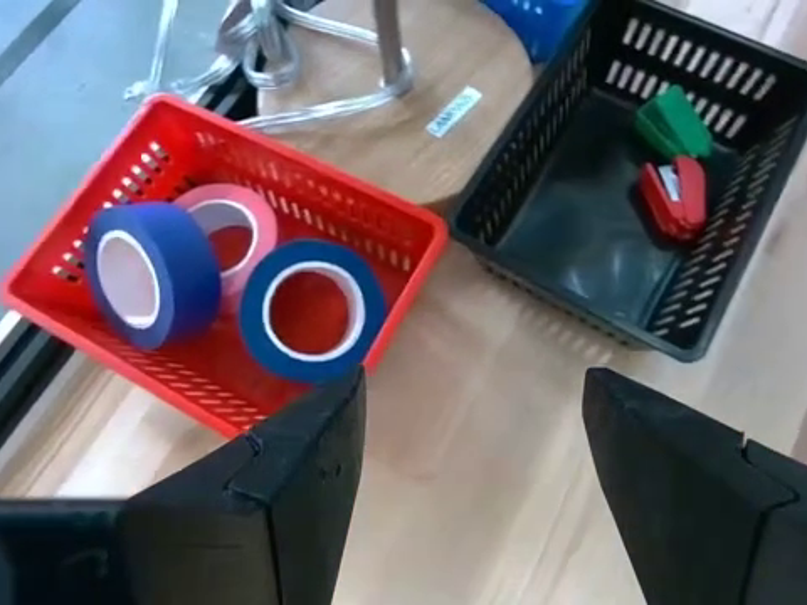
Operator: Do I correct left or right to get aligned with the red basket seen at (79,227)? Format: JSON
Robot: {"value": "left"}
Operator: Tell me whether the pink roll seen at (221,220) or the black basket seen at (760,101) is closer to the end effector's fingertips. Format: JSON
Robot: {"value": "pink roll"}
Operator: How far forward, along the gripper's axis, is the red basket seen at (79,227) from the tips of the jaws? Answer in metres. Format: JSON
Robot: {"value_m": 0.137}
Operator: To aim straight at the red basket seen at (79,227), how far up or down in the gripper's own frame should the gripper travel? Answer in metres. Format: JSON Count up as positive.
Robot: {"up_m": 0.008}
